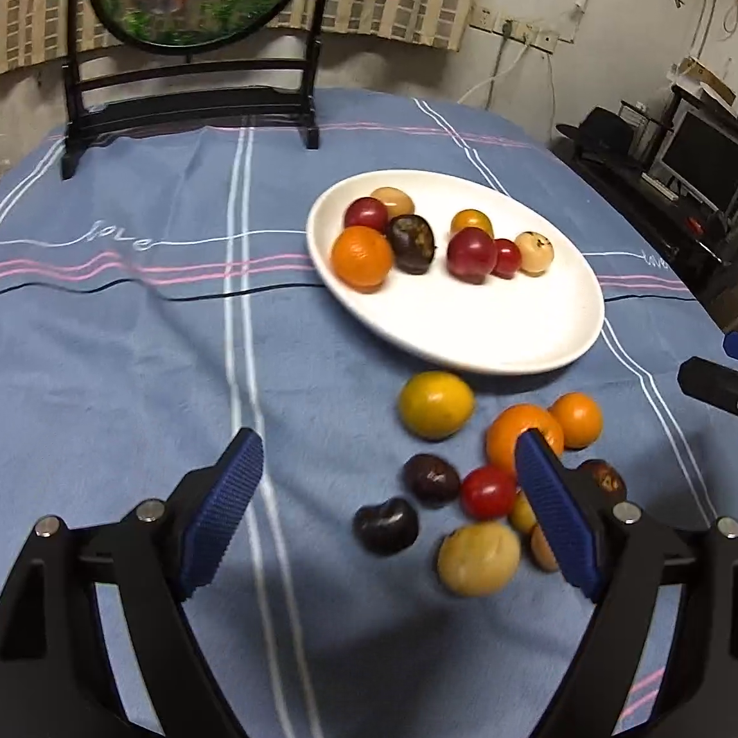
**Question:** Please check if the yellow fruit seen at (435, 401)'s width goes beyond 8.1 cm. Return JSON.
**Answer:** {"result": false}

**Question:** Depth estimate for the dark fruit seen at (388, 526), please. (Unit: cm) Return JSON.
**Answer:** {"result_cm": 16.5}

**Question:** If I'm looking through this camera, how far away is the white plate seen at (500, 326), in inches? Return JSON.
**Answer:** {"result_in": 11.7}

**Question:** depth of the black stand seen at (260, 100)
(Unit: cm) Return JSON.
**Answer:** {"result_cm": 46.4}

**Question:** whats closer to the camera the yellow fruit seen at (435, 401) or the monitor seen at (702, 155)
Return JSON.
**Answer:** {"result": "yellow fruit"}

